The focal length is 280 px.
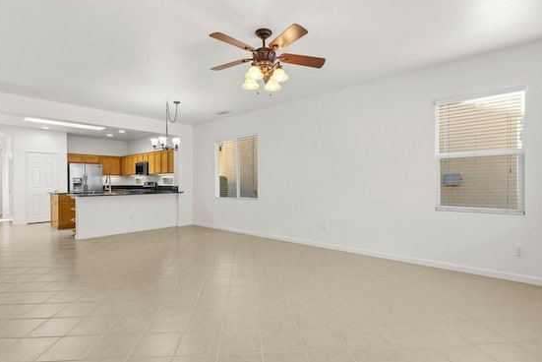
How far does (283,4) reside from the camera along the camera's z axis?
2550 millimetres

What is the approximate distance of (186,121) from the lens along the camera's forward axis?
7235 mm

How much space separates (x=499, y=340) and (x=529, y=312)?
2.65 ft

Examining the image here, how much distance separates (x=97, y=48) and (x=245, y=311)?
3.38 m

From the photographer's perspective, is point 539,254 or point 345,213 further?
point 345,213

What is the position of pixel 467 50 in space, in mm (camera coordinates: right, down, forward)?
(2408, -1598, 3580)

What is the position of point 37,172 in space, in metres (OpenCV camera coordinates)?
(-6.71, -0.24, 7.83)

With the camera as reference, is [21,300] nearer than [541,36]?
Yes

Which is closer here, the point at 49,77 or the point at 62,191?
the point at 49,77

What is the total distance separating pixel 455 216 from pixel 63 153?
983 cm

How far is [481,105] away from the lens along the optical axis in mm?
3782

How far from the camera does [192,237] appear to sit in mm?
6020

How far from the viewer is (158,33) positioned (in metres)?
2.99

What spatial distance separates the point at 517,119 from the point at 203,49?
389 centimetres

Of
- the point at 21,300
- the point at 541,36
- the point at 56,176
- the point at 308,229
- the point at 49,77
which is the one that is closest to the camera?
the point at 21,300

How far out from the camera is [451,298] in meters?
2.96

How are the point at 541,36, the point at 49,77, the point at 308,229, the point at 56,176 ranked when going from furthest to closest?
the point at 56,176
the point at 308,229
the point at 49,77
the point at 541,36

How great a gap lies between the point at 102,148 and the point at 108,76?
6.44 metres

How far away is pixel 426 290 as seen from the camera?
317 centimetres

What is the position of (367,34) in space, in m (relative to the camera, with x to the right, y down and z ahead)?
(1.04, -1.59, 3.14)

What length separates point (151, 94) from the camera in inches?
196

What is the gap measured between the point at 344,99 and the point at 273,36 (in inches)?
85.5

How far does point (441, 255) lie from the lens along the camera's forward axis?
3.95 metres
